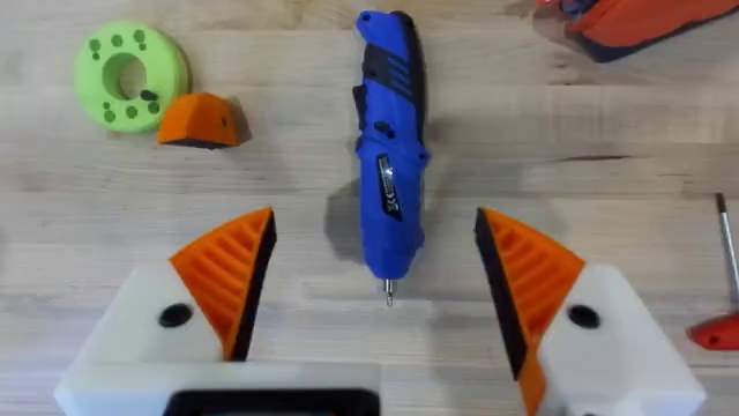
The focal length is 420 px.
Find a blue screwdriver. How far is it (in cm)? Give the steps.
Location: (390, 138)
Edges: (357, 156), (427, 155)
Apparent span = √((427 - 357)² + (156 - 155)²) = 70 px
Physical span ≈ 5.4 cm
Depth = focal length · physical span / apparent span = 420 · 5.4 / 70 = 32.4 cm
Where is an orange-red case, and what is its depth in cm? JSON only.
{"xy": [629, 27], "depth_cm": 28.5}
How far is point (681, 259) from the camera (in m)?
0.34
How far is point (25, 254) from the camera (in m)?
0.38
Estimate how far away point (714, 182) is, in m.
0.34
